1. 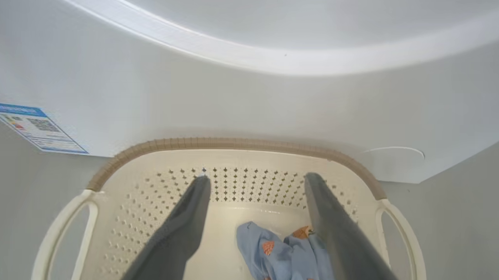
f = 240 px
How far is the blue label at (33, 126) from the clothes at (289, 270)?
approximately 0.313 meters

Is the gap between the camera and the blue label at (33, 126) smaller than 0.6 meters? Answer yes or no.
yes

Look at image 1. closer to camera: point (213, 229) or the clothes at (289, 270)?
the clothes at (289, 270)

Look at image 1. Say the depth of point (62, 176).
approximately 0.365 meters

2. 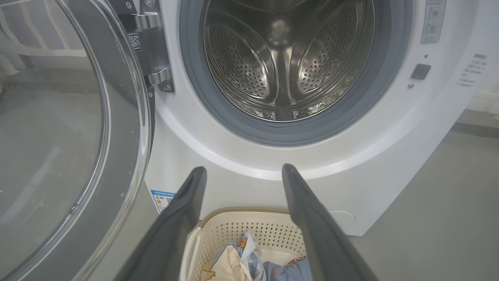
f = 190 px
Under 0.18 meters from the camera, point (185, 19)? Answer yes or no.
no

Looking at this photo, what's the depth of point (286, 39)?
approximately 0.539 meters

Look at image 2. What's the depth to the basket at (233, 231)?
approximately 0.463 meters

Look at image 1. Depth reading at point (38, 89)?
approximately 0.215 meters

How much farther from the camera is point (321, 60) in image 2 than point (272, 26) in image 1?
0.412 meters

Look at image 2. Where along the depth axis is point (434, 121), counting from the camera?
approximately 0.300 meters

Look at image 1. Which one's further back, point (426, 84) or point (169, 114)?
point (169, 114)

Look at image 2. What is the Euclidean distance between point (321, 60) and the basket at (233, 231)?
approximately 0.540 meters

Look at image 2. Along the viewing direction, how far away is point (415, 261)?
approximately 0.472 meters

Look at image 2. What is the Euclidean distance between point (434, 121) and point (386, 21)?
approximately 0.183 meters

